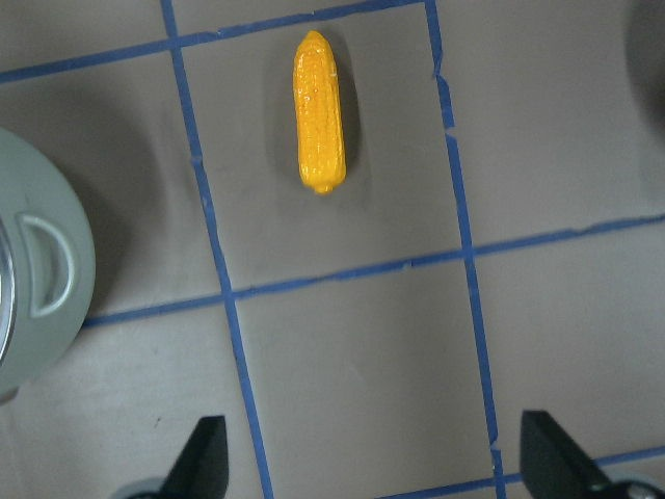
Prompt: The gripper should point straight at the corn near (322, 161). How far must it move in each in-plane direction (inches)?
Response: 0.9 to the left / 4.3 up

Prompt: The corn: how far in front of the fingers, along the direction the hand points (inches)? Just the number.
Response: 10.4

